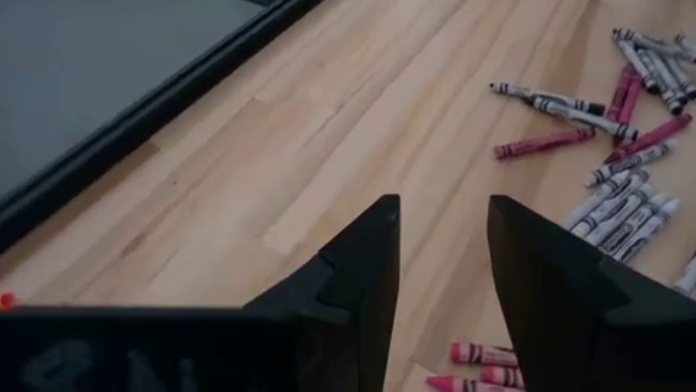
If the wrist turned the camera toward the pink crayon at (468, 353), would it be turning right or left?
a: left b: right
b: right
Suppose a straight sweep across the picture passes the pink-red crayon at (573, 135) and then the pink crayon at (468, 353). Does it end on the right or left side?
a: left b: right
a: left
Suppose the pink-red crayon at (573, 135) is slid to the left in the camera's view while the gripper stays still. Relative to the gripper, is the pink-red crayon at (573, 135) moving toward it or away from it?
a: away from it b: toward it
b: toward it
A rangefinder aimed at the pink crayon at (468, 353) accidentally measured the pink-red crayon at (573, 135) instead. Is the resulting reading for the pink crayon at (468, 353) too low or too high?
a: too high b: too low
a: too high
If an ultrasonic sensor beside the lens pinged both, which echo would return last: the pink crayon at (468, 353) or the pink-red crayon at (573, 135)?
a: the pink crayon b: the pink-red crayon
b: the pink-red crayon
